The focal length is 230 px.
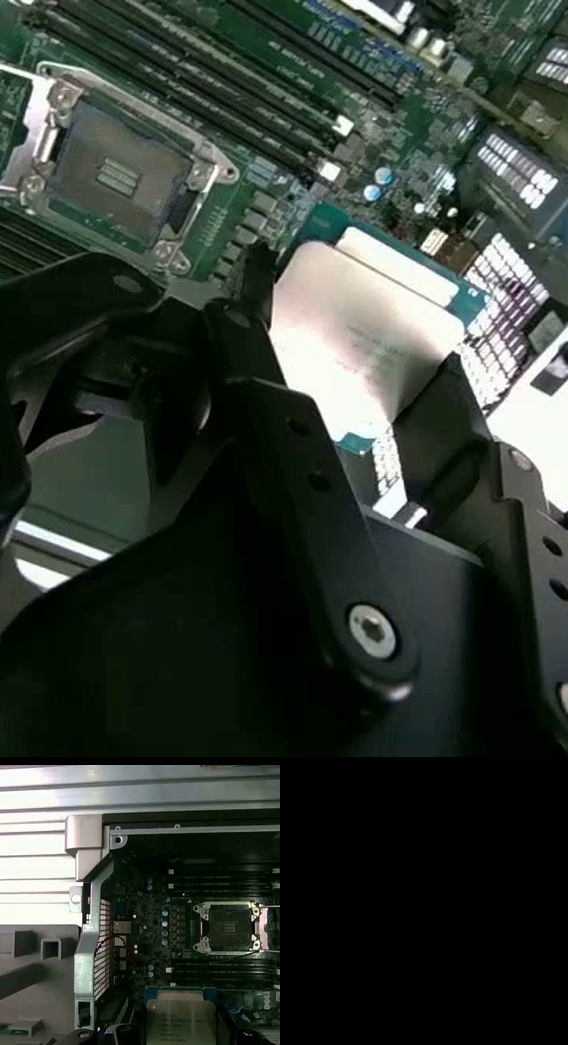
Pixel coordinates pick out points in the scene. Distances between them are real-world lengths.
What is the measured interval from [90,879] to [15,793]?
299 mm

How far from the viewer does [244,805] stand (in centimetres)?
35.0

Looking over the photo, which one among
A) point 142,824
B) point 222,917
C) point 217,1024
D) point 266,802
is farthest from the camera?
point 266,802

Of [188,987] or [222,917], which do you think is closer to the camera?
[188,987]

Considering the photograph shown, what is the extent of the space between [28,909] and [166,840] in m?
0.272

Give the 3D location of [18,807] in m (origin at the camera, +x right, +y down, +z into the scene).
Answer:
(-0.204, -0.164, 0.393)

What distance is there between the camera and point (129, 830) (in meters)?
0.193

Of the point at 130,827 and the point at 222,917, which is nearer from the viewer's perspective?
the point at 130,827

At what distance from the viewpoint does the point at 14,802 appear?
0.395m

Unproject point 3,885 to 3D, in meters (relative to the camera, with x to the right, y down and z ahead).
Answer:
(-0.225, -0.031, 0.388)

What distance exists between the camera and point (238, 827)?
18.2cm

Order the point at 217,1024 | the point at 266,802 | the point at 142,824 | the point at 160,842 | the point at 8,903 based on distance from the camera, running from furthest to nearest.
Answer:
the point at 8,903 → the point at 266,802 → the point at 160,842 → the point at 142,824 → the point at 217,1024

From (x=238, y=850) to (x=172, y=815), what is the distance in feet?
0.337

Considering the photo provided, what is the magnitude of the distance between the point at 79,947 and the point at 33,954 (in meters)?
0.212

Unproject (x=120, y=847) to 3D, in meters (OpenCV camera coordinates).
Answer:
(-0.016, -0.048, 0.195)

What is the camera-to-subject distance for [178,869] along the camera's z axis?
326 millimetres

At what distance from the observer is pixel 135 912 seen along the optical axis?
0.335 meters

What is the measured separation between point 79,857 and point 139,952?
0.177 m

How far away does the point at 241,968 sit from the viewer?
31.3 centimetres

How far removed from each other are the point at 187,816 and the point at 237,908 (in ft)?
0.596

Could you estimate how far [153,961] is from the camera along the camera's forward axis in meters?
0.328

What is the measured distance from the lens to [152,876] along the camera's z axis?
334 mm

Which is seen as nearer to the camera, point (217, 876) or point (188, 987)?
point (188, 987)
